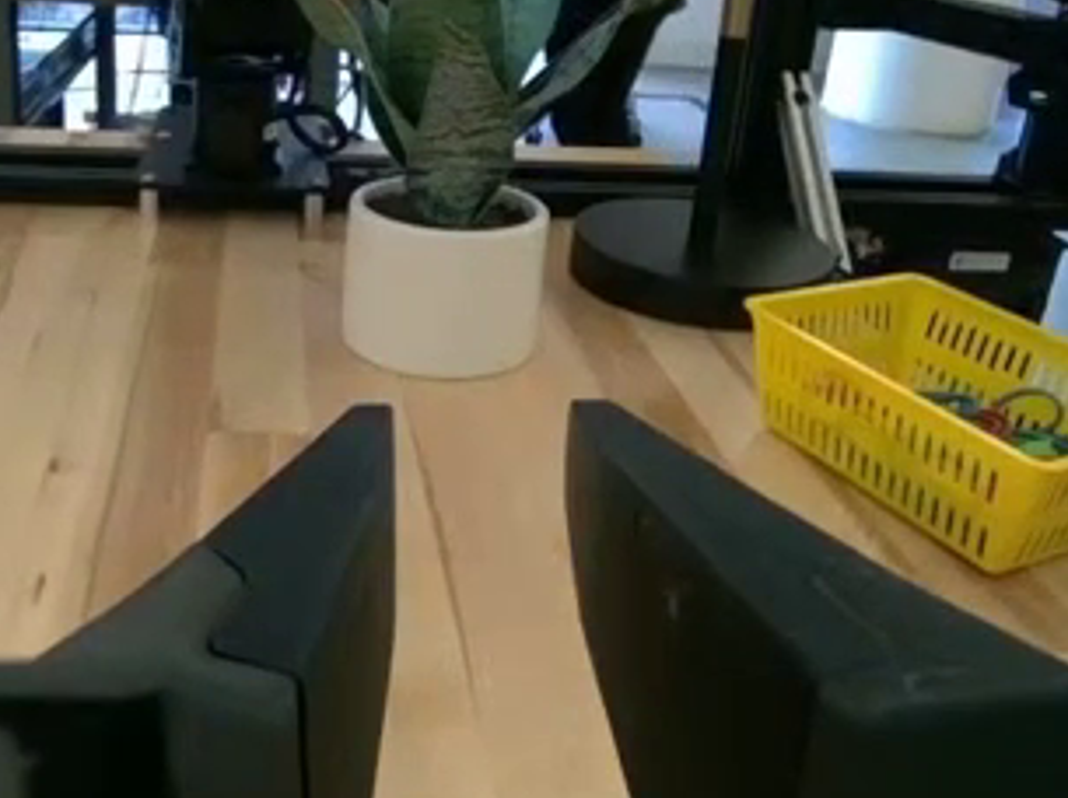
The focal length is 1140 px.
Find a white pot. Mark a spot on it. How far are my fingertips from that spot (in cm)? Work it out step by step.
Where the fingertips would meet: at (494, 455), depth ~ 11.0 cm
White pot: at (439, 285), depth ~ 53.8 cm
Forward = object depth - fingertip depth = 53.8 - 11.0 = 42.8 cm
Right of the fingertips ~ 1.3 cm
Down from the fingertips ~ -0.6 cm
Straight-line distance = sqrt(forward**2 + right**2 + down**2) = sqrt(42.8**2 + 1.3**2 + (-0.6)**2) = 42.8 cm
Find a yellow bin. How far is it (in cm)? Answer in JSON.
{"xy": [915, 449], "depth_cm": 43.1}
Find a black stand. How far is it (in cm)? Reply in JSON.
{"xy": [674, 257], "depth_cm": 65.4}
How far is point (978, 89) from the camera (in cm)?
439.2
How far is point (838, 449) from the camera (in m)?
0.47
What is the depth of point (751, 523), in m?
0.08
